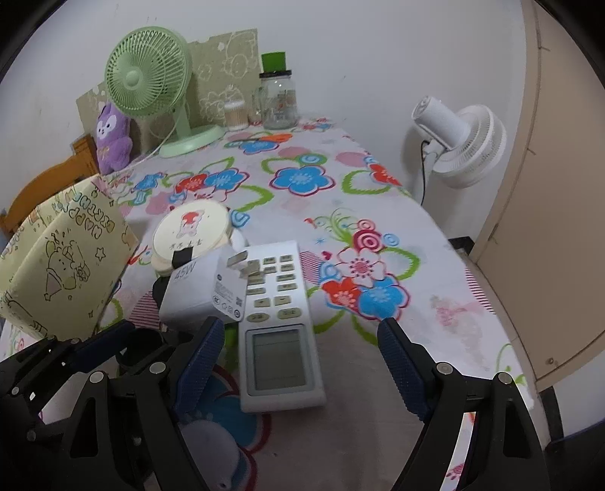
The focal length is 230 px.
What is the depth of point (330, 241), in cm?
20.1
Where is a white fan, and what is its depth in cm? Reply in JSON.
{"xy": [467, 145], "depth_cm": 43.2}
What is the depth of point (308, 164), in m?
0.317
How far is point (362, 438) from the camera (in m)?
0.095
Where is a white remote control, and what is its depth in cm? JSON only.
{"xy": [280, 375], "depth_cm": 11.0}
